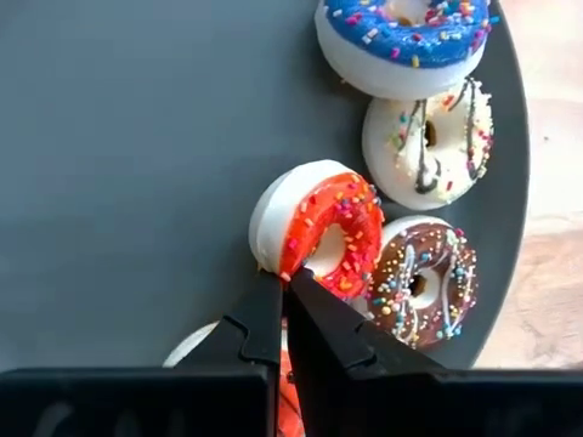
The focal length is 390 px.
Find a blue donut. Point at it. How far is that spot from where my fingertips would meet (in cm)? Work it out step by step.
Where the fingertips would meet: at (289, 291), depth ≈ 11.0 cm
Blue donut: at (435, 44), depth ≈ 10.5 cm
Ahead = object depth - fingertip depth = 10.5 - 11.0 = -0.5 cm
Right of the fingertips ≈ 3.9 cm
Down from the fingertips ≈ -6.7 cm
Distance = √(ahead² + right² + down²) = √((-0.5)² + 3.9² + (-6.7)²) = 7.8 cm
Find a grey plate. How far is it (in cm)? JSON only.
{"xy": [86, 126], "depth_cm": 10.3}
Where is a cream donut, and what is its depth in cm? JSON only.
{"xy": [426, 135], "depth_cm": 13.5}
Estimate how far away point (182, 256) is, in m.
0.117
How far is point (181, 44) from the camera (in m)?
0.110
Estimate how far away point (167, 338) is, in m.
0.117
